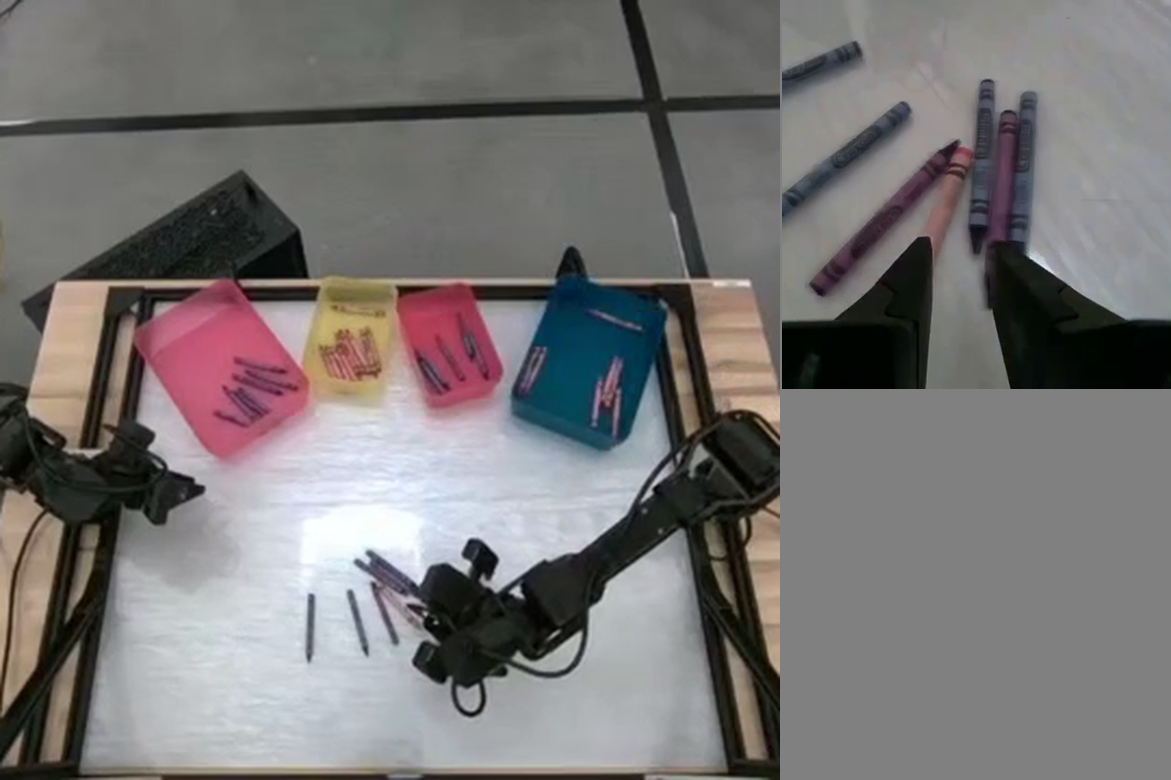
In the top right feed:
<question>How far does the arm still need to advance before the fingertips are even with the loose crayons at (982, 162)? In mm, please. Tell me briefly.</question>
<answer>Approximately 59 millimeters.</answer>
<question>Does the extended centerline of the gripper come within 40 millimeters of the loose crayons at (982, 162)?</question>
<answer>Yes.</answer>
